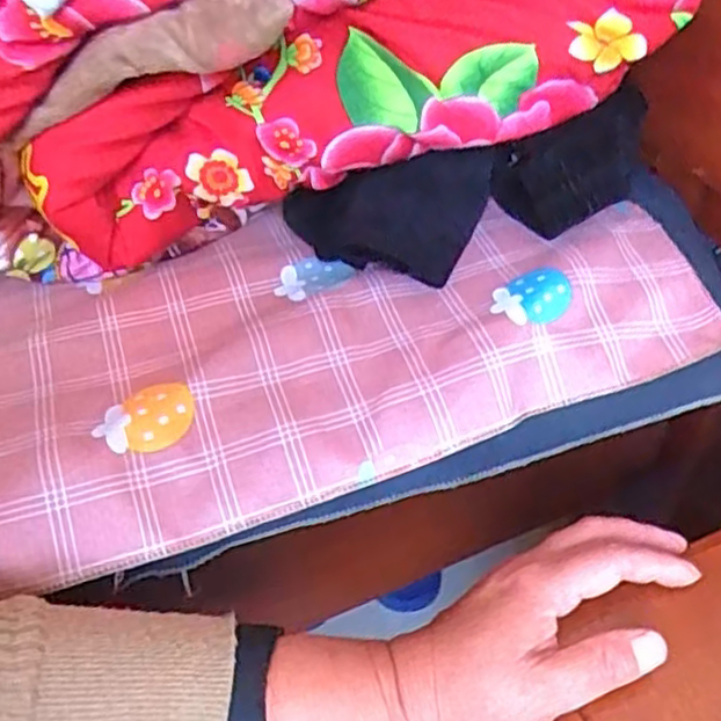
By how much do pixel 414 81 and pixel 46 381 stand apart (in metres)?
0.266

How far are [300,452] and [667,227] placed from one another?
0.284 m

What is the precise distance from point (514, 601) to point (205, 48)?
0.948ft

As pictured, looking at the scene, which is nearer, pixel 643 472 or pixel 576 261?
pixel 576 261

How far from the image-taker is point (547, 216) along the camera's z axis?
0.484 meters

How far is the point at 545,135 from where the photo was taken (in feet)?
1.662

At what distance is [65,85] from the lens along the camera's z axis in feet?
1.335

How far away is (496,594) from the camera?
34.7 cm

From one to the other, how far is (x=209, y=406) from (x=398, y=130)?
185mm

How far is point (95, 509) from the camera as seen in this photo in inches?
15.38

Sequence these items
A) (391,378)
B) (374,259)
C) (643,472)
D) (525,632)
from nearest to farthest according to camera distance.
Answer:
(525,632) → (391,378) → (374,259) → (643,472)

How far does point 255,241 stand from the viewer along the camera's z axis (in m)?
0.517

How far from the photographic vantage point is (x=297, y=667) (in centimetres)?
33.9

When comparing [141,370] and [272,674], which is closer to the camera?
[272,674]

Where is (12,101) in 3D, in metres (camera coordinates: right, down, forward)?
(-0.176, -0.131, 0.410)

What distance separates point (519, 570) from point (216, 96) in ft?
0.957

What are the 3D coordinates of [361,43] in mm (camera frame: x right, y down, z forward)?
(0, -180, 454)

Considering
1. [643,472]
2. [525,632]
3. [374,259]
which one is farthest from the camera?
[643,472]

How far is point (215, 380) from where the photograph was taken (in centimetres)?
42.8

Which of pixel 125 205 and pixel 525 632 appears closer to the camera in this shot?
pixel 525 632

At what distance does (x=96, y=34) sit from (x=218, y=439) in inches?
8.11

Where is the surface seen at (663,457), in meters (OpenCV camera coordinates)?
(0.241, 0.076, 0.646)

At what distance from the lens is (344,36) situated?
46.2 cm
